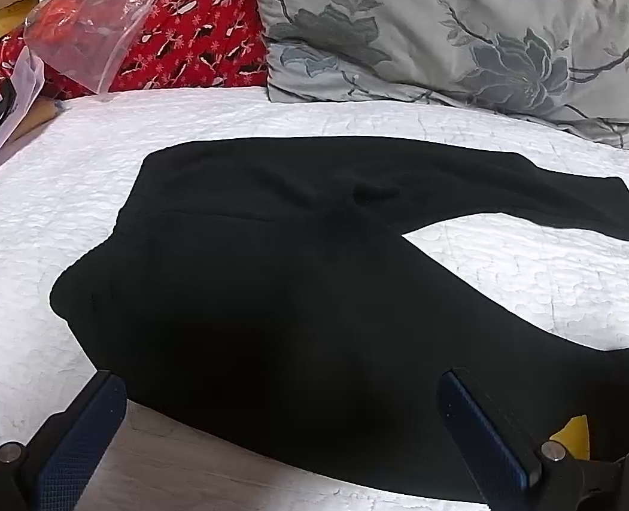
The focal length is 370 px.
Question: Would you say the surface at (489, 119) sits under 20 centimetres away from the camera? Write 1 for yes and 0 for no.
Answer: 0

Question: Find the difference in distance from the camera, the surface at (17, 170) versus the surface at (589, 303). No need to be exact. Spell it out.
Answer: fifteen centimetres

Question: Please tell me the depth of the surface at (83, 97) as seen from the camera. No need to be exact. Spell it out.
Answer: fifty-five centimetres

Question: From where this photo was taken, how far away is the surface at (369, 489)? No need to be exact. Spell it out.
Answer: sixteen centimetres

